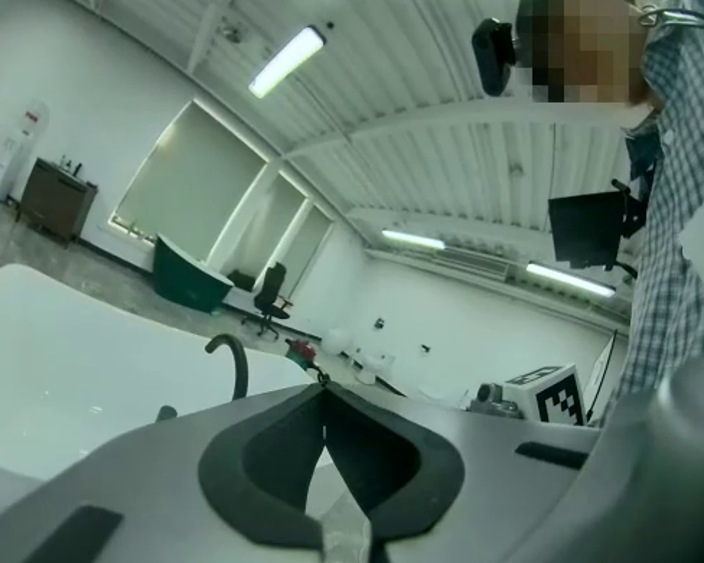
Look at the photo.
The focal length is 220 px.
<question>What's the depth of the point at (349, 358) in this frame, in feet? Return JSON.</question>
<answer>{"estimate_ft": 16.6}</answer>
<question>how far away is the point at (173, 251) from the camera in this shot
In feet, please. Return JSON.</question>
<answer>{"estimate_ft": 7.0}</answer>
<question>Measure the straight-line distance from the point at (309, 277) to the point at (377, 214). In feet, please. Return JSON.</question>
<answer>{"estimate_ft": 6.3}</answer>
